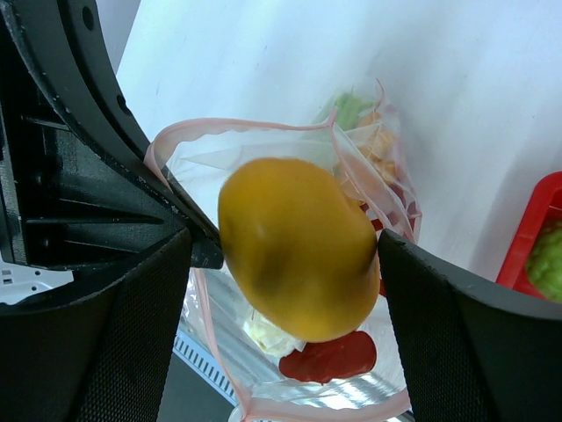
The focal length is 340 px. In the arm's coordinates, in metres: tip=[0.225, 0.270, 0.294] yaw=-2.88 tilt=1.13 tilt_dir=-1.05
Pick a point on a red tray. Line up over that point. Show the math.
Red tray: at (543, 210)
Spot straight below the gripper: (282, 252)
Gap right in the picture ≈ 0.127 m
Gap up in the picture ≈ 0.041 m
Picture right, in the arm's axes = (cos(yaw), sin(yaw)) = (cos(-2.88), sin(-2.88)) = (-0.966, -0.259)
Picture up, in the arm's axes = (-sin(yaw), cos(yaw)) = (0.259, -0.966)
Move = gap right * picture right + gap up * picture up = 0.127 * (-0.966, -0.259) + 0.041 * (0.259, -0.966) = (-0.112, -0.072) m
Goal = tip + move = (0.225, 0.270) + (-0.112, -0.072) = (0.113, 0.198) m
Distance to move = sqrt((-0.112)^2 + (-0.072)^2) = 0.133 m
Lined up before moving (within 0.02 m)? 0.133 >= 0.02, so no
